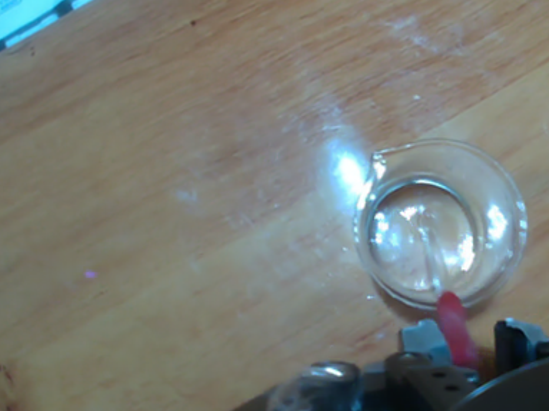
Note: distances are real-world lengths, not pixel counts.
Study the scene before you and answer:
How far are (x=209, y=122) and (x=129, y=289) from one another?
0.103 m

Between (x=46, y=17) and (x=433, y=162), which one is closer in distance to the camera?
(x=433, y=162)

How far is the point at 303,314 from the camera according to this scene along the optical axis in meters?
0.355

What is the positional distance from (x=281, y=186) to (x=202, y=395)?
0.395 ft

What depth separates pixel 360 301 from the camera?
351 millimetres

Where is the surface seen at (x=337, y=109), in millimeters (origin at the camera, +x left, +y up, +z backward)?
(-35, 54, -364)

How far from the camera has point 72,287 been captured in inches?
14.85

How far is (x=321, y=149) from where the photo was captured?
36.3 cm

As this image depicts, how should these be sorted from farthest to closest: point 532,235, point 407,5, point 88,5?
point 88,5
point 407,5
point 532,235

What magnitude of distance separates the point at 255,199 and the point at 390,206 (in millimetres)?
75

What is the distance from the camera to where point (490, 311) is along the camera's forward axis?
1.112 feet

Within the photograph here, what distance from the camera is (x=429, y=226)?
13.54 inches

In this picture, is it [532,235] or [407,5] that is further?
[407,5]

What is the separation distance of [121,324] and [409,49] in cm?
22.1

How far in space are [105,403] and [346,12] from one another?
25.4 cm

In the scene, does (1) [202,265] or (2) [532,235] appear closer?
(2) [532,235]

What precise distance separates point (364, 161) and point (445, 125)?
0.049 m

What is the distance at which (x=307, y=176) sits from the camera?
363 millimetres

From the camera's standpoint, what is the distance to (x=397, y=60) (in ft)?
1.185

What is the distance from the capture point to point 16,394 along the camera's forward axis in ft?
1.233

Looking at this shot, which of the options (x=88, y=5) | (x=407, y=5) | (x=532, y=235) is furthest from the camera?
(x=88, y=5)

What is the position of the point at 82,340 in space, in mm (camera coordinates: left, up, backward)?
(104, -73, -373)

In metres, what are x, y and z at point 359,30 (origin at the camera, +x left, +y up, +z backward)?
(-0.048, 0.100, -0.366)
